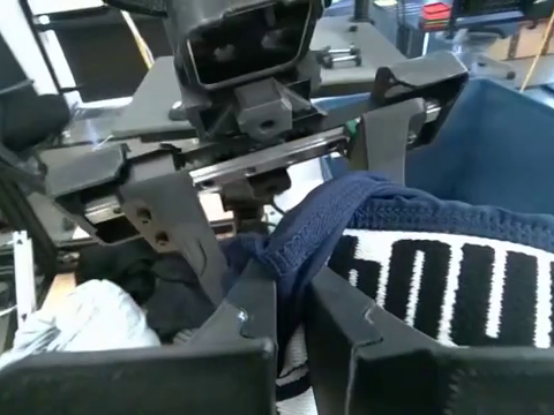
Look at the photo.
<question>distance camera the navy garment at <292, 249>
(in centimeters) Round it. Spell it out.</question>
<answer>ten centimetres</answer>
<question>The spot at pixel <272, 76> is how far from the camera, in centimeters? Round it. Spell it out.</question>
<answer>fifteen centimetres</answer>
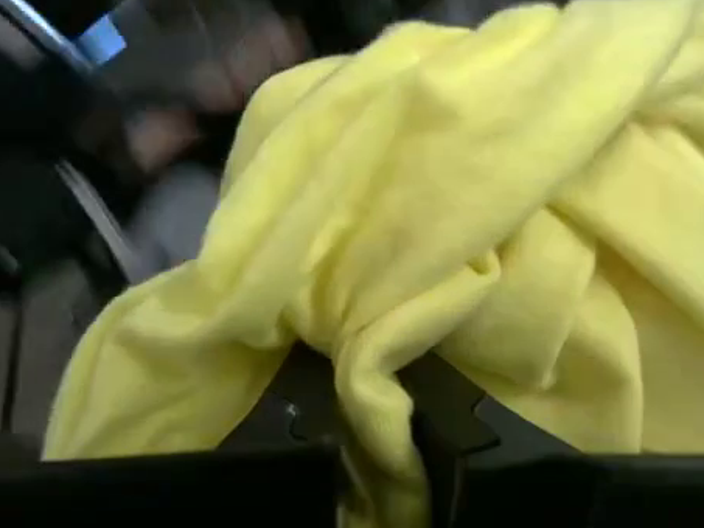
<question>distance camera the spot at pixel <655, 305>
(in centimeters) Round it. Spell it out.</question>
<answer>twelve centimetres</answer>
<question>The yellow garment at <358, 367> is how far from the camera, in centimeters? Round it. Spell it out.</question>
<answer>eight centimetres</answer>
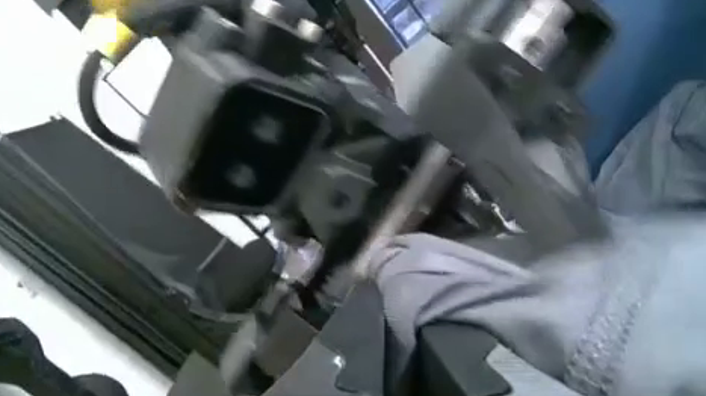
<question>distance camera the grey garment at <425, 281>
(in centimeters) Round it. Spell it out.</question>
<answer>ten centimetres</answer>
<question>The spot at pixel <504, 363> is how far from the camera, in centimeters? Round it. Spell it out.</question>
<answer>seven centimetres</answer>
